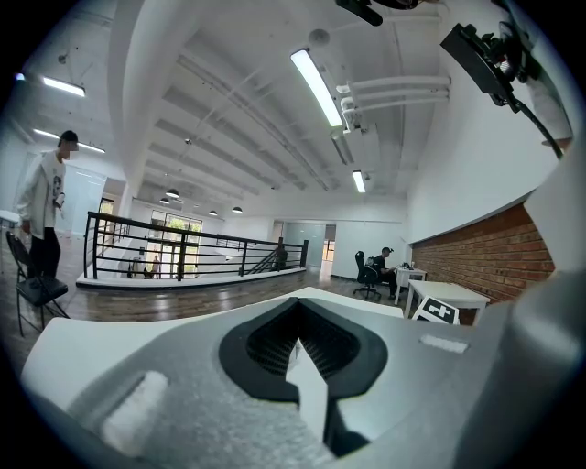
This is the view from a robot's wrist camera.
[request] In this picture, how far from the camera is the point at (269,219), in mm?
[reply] The distance between the lens and the point at (269,219) is 5759 millimetres.
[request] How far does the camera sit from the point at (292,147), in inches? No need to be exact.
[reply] The estimated depth of the point at (292,147) from the camera is 121 inches.
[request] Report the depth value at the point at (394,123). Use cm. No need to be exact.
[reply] Along the camera's viewing axis, the point at (394,123) is 173 centimetres out.
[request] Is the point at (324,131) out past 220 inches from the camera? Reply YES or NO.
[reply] NO.
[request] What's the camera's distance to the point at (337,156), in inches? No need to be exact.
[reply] The point at (337,156) has a depth from the camera of 129 inches.
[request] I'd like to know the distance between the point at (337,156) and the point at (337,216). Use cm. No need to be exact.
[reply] The point at (337,156) and the point at (337,216) sit about 222 centimetres from each other.
